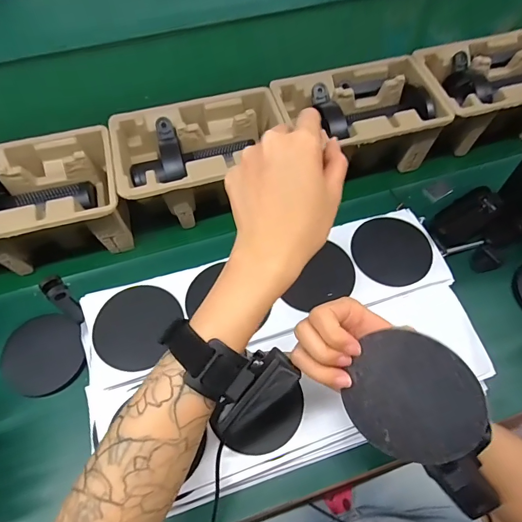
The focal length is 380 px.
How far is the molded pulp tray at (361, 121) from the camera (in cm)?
58.0
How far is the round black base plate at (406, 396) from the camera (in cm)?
25.6
